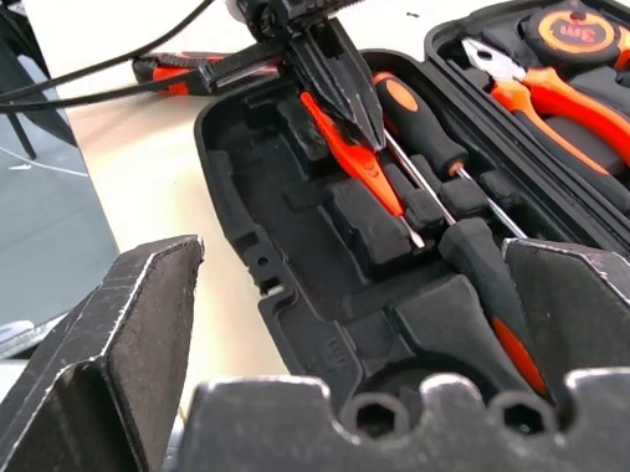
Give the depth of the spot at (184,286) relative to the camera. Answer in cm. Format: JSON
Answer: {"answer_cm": 9}
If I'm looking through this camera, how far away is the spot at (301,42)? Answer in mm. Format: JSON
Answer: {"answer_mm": 253}
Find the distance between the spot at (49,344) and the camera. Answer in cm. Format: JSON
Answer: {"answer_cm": 6}
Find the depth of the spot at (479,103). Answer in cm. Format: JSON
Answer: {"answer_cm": 26}
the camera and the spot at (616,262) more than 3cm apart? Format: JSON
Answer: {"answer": true}
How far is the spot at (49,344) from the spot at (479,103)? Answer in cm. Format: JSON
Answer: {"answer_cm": 25}
